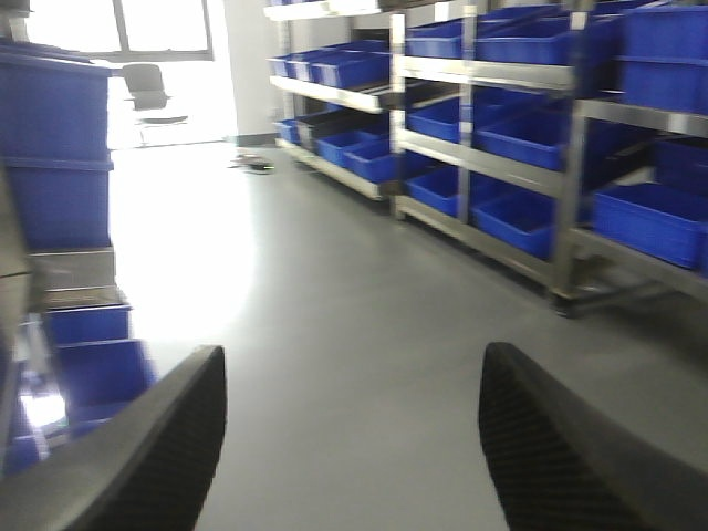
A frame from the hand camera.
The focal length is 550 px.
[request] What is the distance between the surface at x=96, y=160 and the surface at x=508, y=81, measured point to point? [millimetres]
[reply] 1898 millimetres
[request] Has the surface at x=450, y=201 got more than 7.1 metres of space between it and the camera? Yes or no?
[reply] no
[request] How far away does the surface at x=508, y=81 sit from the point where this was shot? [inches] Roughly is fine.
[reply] 93 inches
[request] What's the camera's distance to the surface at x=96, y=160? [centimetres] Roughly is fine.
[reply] 91 centimetres
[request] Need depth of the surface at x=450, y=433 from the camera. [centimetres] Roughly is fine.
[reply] 164 centimetres
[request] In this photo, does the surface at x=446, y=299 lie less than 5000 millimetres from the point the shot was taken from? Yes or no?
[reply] yes
